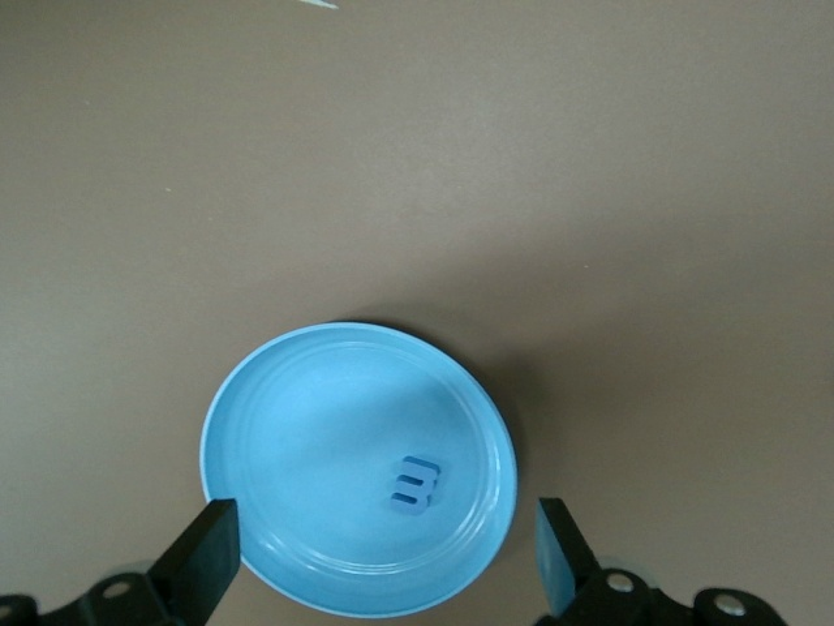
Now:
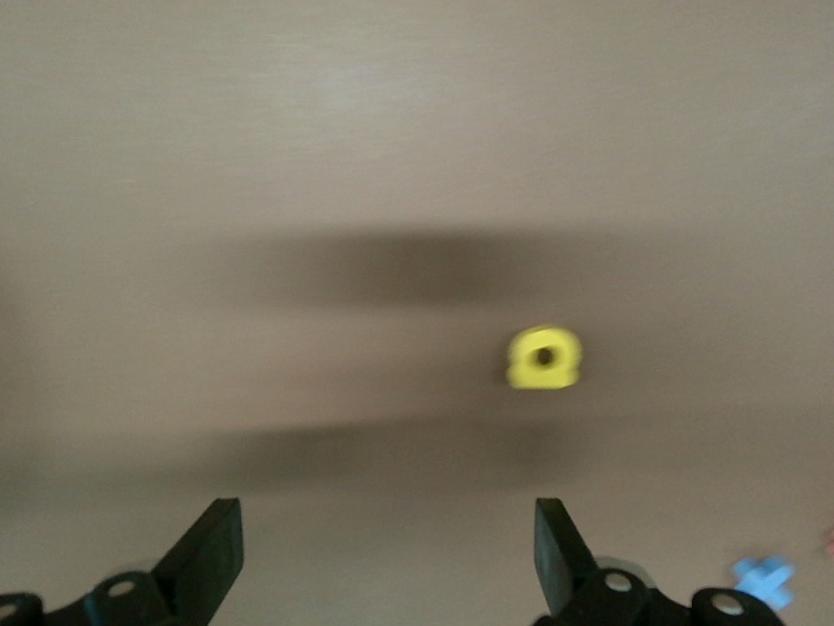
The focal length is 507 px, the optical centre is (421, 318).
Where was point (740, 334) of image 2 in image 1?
out of view
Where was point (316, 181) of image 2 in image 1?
[706, 220]
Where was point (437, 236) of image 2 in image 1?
[798, 224]
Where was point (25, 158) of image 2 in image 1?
[526, 271]
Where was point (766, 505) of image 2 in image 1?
out of view
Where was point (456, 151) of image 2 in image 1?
[797, 166]
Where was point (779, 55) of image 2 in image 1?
out of view
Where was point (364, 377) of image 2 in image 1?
[771, 336]
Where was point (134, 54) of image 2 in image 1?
[579, 187]
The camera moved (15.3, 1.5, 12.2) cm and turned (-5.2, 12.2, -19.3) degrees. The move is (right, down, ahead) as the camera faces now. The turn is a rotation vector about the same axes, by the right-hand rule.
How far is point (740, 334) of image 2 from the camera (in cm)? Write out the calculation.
Match in image 1: out of view, so can't triangulate
Depth by eye ≈ 21.1 cm
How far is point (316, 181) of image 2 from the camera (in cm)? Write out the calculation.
Match in image 1: (706, 220)
Lens distortion: small
Without the rotation = (706, 220) rotated by (5.2, -12.2, 19.3) degrees = (603, 259)
Shift in x = 603 − 316 = 287 px
Pixels from centre = 603 − 421 = 182 px
Depth = (focal length × move right − pixels from centre × move ahead) ÷ shift = (507 × 15.3 − 182 × 12.2) ÷ 287 = (7757.1 − 2220.4) ÷ 287 = 5536.7 ÷ 287 = 19.3 cm
